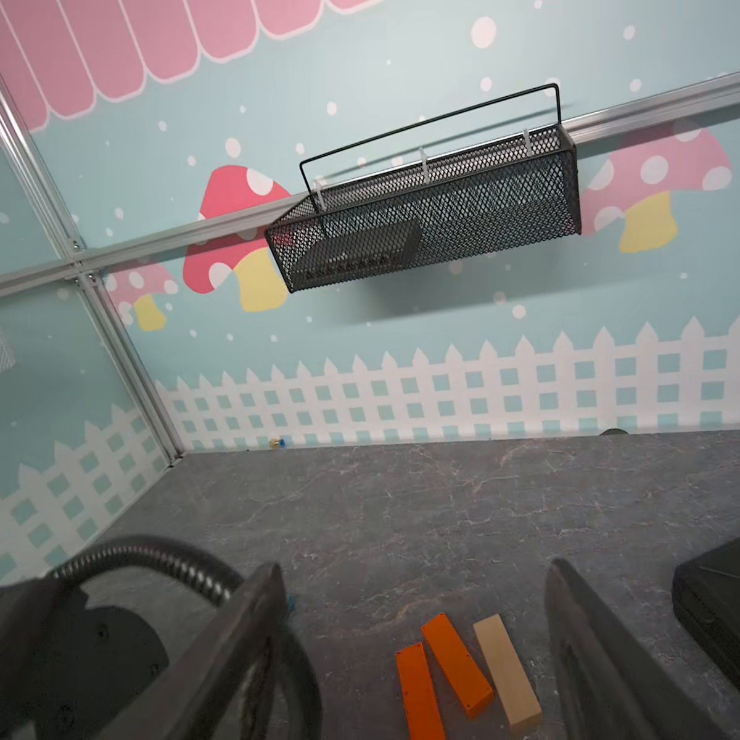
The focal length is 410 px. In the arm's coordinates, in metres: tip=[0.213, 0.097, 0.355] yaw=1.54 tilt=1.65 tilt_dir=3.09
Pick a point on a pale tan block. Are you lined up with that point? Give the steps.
Pale tan block: at (506, 673)
Going straight down, the gripper lands: below the picture
Offset right in the picture ≈ 0.010 m
Offset up in the picture ≈ 0.191 m
Picture right, in the arm's axes = (cos(yaw), sin(yaw)) = (cos(1.54), sin(1.54)) = (0.031, 1.000)
Picture up, in the arm's axes = (-sin(yaw), cos(yaw)) = (-1.000, 0.031)
Move = offset right × picture right + offset up × picture up = 0.010 × (0.031, 1.000) + 0.191 × (-1.000, 0.031) = (-0.191, 0.016) m
Goal = tip + move = (0.213, 0.097) + (-0.191, 0.016) = (0.022, 0.113) m
Length of the move = √((-0.191)² + 0.016²) = 0.192 m
Lined up (within 0.02 m)? 0.192 ≥ 0.02, so no
